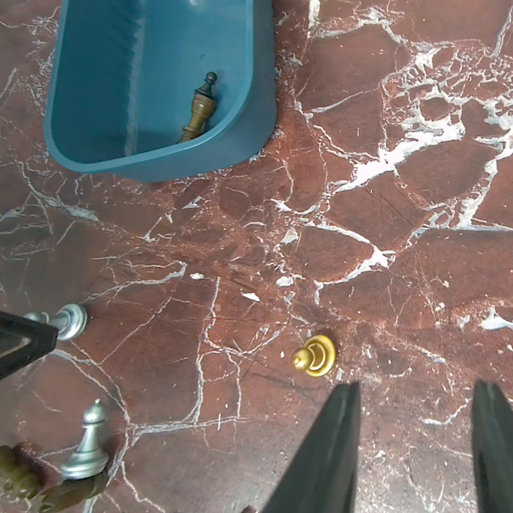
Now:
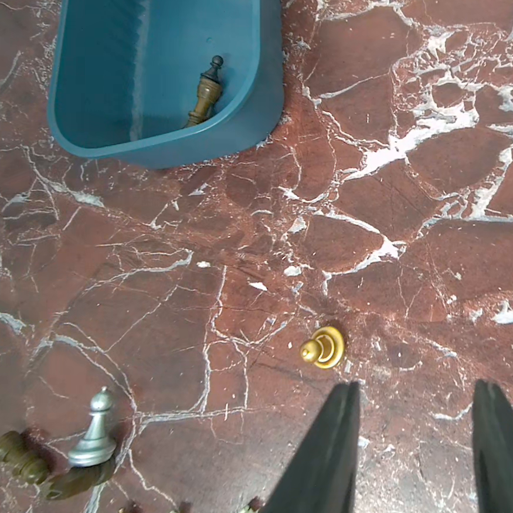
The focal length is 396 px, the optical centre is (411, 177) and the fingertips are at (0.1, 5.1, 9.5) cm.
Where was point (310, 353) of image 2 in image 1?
[302, 361]
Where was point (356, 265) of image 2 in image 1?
[347, 275]
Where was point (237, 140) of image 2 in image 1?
[230, 154]
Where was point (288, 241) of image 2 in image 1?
[280, 252]
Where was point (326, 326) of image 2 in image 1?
[318, 335]
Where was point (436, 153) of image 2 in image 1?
[424, 165]
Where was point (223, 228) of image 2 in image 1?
[216, 240]
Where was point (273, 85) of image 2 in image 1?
[266, 100]
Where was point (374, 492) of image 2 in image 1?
[365, 498]
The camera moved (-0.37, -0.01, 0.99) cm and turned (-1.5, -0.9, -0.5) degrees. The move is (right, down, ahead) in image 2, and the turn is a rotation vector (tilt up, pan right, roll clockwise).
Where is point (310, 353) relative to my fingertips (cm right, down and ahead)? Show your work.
Match in image 1: (302, 361)
Lens distortion: small
Corrected for the turn = (302, 361) rotated by (1.5, 0.9, 0.5) degrees = (308, 347)
Disparity in y = 347 − 353 = -6 px, too small to triangulate
Estimated depth ≈ 23.8 cm
Right of the camera ≈ -6.1 cm
Down from the camera ≈ 9.9 cm
From the fingertips = (right, down, depth) − fingertips = (-6.1, 9.9, 23.8) − (0.1, 5.1, 9.5) = (-6.2, 4.8, 14.3) cm
Between the fingers? no
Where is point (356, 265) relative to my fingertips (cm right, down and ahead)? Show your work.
Match in image 1: (347, 275)
Lens distortion: small
Corrected for the turn = (347, 275) rotated by (1.5, 0.9, 0.5) degrees = (353, 263)
Disparity in x = 353 − 356 = -3 px, too small to triangulate
Estimated depth ≈ 28.7 cm
Right of the camera ≈ -4.0 cm
Down from the camera ≈ 5.9 cm
From the fingertips = (right, down, depth) − fingertips = (-4.0, 5.9, 28.7) − (0.1, 5.1, 9.5) = (-4.1, 0.8, 19.2) cm
Between the fingers? no
